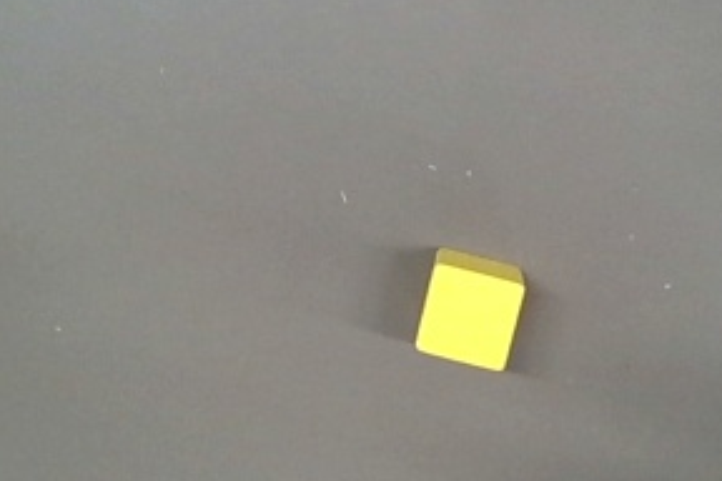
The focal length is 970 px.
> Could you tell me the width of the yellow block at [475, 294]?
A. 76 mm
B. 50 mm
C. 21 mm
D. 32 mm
B
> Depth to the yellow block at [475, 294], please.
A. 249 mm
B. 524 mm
B
